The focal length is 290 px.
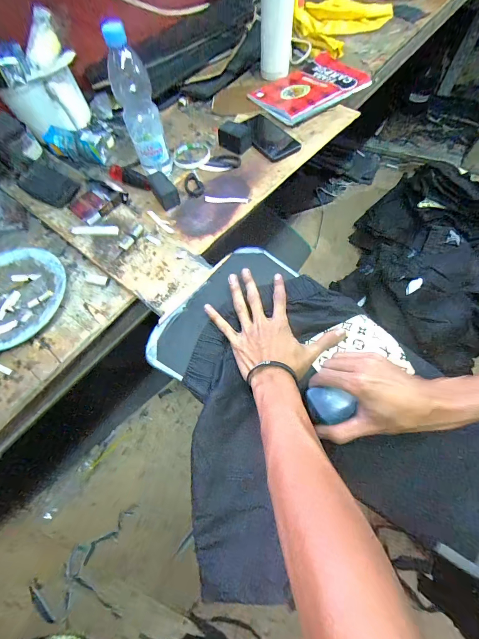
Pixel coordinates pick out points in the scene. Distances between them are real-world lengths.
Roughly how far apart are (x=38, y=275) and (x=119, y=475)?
2.919 ft

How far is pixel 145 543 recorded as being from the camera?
101.0cm

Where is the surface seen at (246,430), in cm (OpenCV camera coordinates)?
(1.0, 15.1, 38.8)

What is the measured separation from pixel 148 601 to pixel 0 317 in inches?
40.68

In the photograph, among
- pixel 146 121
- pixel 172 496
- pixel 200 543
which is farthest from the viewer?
pixel 172 496

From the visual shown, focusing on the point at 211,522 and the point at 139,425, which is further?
the point at 139,425

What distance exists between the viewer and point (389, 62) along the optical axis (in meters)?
0.778

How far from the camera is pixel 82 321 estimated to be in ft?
1.604

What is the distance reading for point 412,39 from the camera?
0.820 m

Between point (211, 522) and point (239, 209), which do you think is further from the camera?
point (239, 209)

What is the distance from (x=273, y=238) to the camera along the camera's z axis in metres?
1.425

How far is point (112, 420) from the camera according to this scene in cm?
115.3

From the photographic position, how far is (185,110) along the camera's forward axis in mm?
715

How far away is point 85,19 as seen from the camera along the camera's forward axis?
671mm

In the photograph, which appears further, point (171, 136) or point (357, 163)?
point (357, 163)

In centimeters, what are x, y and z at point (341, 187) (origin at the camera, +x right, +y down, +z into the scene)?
(56.1, -72.3, 158.1)

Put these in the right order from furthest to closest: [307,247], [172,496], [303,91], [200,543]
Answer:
[307,247], [172,496], [303,91], [200,543]

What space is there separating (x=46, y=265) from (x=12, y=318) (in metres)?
0.106

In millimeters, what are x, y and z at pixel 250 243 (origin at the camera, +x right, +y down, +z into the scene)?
(55, -371, 1399)

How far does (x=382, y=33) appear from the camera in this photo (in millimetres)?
799

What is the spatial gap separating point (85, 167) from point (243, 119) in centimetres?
37.6

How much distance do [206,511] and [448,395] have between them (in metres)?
0.309

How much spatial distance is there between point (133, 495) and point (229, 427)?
947 mm
